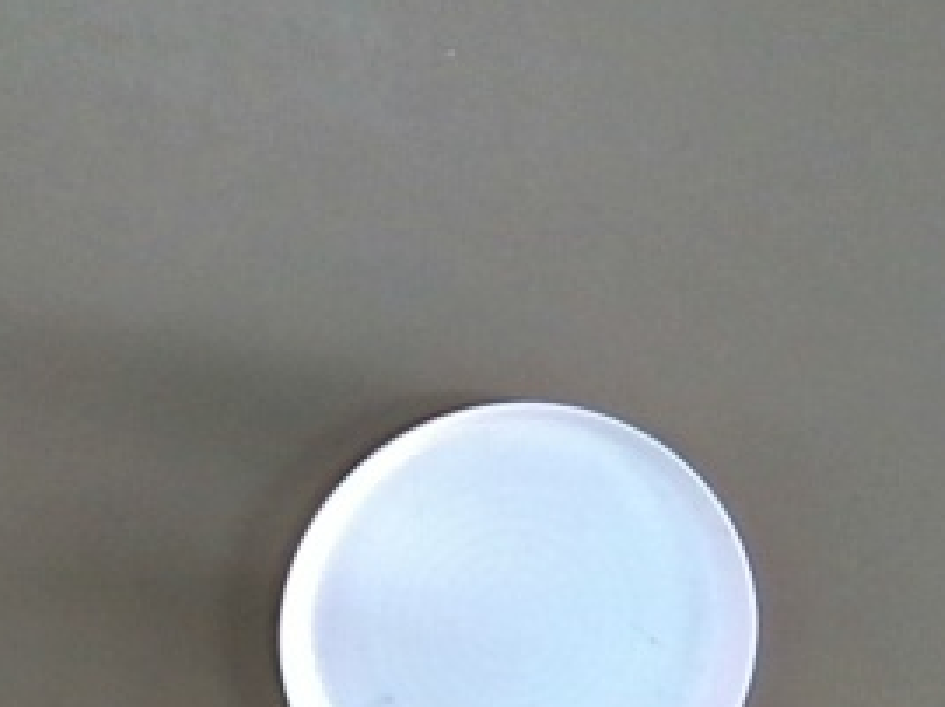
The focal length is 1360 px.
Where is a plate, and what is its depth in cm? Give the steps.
Location: (523, 607)
Edges: (281, 631), (754, 631)
Span in the image = 754 − 281 = 473 px
Physical span ≈ 18.5 cm
Distance = focal length × physical span ÷ span in the image = 1360 × 18.5 ÷ 473 = 53.2 cm
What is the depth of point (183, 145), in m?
0.517
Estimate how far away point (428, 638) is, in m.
0.533
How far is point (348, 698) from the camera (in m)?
0.536
